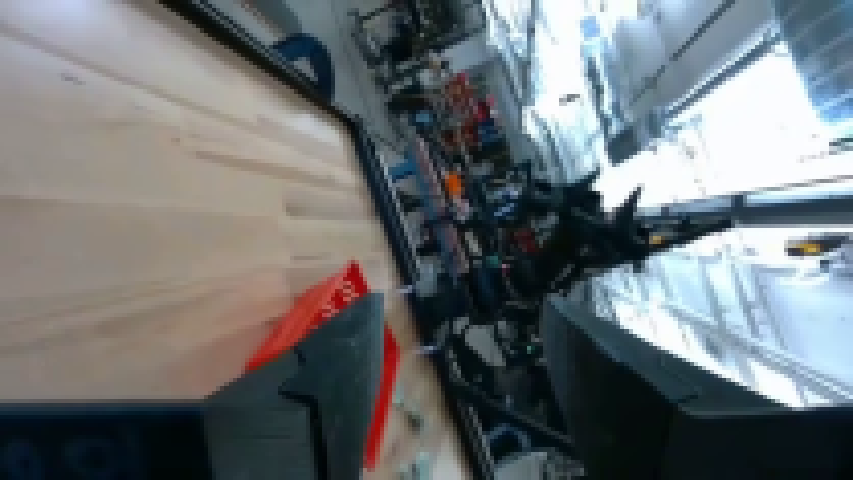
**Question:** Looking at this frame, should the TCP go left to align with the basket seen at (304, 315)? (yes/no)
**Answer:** yes

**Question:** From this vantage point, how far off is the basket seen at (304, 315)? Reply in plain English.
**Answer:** The distance from the camera to the basket seen at (304, 315) is 13in.

